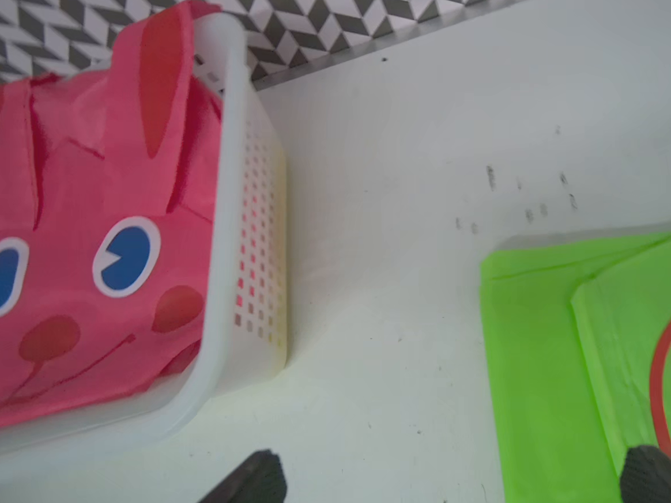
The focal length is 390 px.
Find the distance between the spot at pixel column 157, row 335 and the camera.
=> ~286 millimeters
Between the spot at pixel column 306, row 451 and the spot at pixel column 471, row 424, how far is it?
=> ~110 millimeters
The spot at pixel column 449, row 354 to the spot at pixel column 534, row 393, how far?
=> ~57 millimeters
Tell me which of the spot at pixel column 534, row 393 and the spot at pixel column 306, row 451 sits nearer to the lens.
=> the spot at pixel column 534, row 393
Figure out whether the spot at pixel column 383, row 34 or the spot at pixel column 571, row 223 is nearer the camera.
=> the spot at pixel column 571, row 223
